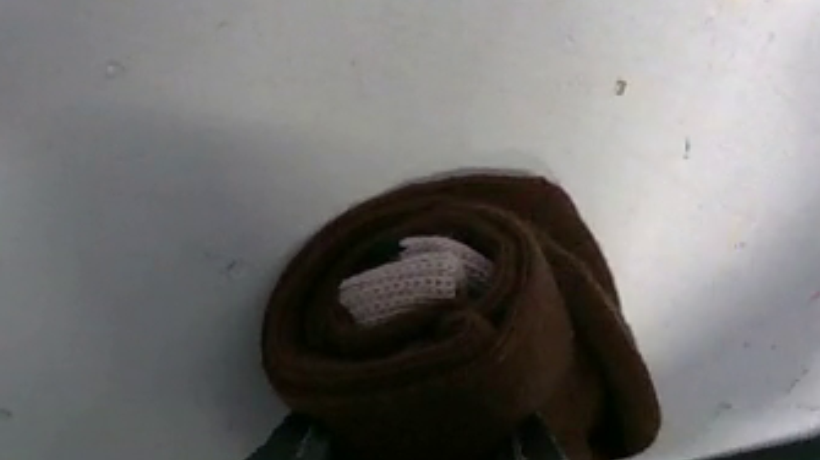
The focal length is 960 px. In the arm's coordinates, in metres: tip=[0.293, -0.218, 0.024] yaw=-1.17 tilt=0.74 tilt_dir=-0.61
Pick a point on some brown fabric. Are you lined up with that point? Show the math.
Brown fabric: at (422, 395)
Where the gripper would land, going straight down: (365, 360)
Error right in the image ≈ -0.011 m (measured in the arm's xy plane; from this camera angle, the point appears right of the landing spot)
Error up in the image ≈ 0.015 m (measured in the arm's xy plane; from this camera angle, the point appears below the landing spot)
Image right, in the arm's axes = (cos(yaw), sin(yaw)) = (cos(-1.17), sin(-1.17)) = (0.390, -0.921)
Image up, in the arm's axes = (-sin(yaw), cos(yaw)) = (0.921, 0.390)
Move = error right * image right + error up * image up = -0.011 * (0.390, -0.921) + 0.015 * (0.921, 0.390) = (0.010, 0.016) m
New position = tip + move = (0.293, -0.218) + (0.010, 0.016) = (0.303, -0.202) m
Distance to move = sqrt(0.010^2 + 0.016^2) = 0.019 m
Lined up (within 0.02 m)? 0.019 < 0.02, so yes
